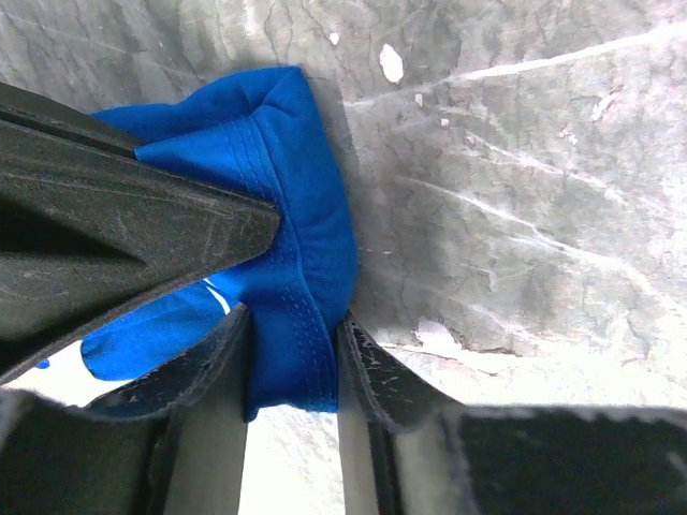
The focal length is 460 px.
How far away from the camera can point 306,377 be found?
12.7 centimetres

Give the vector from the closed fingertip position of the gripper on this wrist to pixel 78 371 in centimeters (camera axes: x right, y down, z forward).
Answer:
(-12.6, 4.2, 8.8)

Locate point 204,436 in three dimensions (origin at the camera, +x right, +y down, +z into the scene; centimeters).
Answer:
(-2.1, 2.8, 7.0)

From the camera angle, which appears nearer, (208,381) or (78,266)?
(208,381)

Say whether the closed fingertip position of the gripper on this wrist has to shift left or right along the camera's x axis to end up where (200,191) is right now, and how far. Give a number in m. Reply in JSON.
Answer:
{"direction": "left", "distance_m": 0.019}

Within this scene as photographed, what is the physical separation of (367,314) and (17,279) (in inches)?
3.80

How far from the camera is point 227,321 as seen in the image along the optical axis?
121 mm

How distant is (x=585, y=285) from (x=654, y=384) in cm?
3.4

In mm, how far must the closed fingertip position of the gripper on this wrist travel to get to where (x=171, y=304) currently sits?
45

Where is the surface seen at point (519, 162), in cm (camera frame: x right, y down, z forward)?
(4.1, -2.2, 11.1)

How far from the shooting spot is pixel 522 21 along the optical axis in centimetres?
9.8

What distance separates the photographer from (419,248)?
0.131 m

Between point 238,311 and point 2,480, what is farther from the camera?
point 238,311

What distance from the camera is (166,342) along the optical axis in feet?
0.527

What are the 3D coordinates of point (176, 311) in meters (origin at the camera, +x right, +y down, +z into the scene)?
(-0.058, 0.019, 0.157)

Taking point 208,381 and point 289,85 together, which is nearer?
point 208,381

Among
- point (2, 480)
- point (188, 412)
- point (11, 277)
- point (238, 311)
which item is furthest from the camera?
point (238, 311)

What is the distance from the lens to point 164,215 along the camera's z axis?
108mm

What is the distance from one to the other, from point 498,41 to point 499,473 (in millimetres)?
95

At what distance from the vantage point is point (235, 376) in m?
0.094

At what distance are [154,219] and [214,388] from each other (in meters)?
0.048

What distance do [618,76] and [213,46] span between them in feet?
0.321

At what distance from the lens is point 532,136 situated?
0.352 ft

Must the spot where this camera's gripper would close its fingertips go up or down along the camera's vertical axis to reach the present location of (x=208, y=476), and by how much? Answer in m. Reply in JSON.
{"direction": "down", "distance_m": 0.017}

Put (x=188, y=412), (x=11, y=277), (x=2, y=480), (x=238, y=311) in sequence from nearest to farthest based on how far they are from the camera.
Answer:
(x=2, y=480), (x=188, y=412), (x=11, y=277), (x=238, y=311)

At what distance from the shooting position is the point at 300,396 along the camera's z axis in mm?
128
